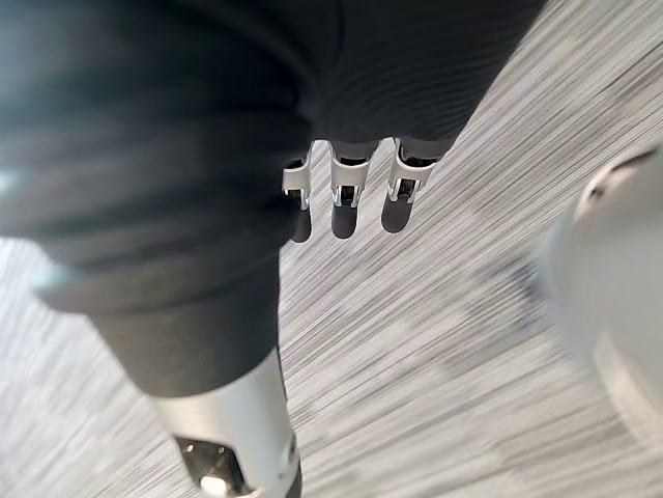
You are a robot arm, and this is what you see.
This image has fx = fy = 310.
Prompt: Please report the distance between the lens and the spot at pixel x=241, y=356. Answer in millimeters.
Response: 62 millimeters

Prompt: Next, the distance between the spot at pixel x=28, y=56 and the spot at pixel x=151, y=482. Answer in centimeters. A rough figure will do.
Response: 153 centimeters

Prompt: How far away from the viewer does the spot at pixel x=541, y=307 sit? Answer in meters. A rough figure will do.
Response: 0.50 meters

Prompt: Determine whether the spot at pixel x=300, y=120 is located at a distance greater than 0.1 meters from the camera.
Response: No

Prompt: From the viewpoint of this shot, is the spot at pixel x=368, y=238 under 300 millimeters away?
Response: No

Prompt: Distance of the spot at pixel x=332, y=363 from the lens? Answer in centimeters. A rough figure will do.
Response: 72 centimeters

